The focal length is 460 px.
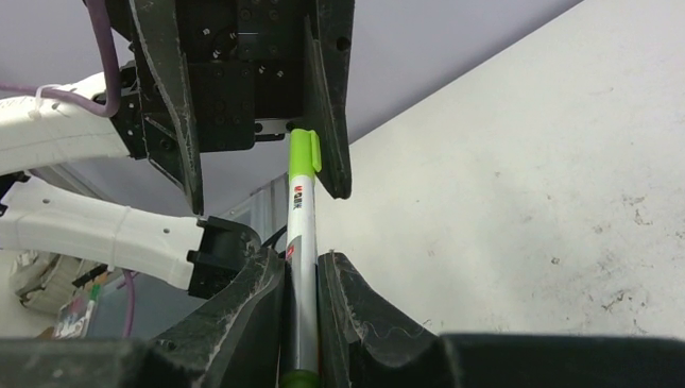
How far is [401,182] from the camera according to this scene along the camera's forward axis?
0.616m

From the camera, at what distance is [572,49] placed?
61.1 centimetres

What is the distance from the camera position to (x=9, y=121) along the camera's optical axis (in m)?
0.352

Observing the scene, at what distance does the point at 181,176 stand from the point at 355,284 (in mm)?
145

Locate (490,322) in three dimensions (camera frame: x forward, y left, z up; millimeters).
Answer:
(422, -132, -116)

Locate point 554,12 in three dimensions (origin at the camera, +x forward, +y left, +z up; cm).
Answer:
(68.8, -30.5, 26.1)

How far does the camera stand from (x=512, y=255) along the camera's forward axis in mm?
457

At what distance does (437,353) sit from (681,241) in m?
0.439

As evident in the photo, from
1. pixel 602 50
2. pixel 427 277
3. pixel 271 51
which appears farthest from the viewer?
pixel 602 50

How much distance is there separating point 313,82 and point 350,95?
0.498m

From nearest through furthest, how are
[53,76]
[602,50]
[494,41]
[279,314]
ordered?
[279,314], [602,50], [53,76], [494,41]

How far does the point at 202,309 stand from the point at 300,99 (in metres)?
0.198

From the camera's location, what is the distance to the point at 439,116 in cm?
67.2

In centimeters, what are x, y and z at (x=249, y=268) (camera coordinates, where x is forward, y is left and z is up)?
(11.9, 2.5, -1.9)

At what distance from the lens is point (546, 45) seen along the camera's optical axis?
0.646 meters

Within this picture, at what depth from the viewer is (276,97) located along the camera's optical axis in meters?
0.267

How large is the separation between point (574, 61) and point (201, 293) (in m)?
0.527

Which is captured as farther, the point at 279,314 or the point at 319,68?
the point at 319,68

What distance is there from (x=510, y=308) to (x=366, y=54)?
1.375 ft

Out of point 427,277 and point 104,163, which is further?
point 104,163

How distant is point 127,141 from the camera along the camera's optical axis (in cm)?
35.3

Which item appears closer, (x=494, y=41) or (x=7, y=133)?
(x=7, y=133)

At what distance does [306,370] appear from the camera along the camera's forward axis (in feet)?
0.322
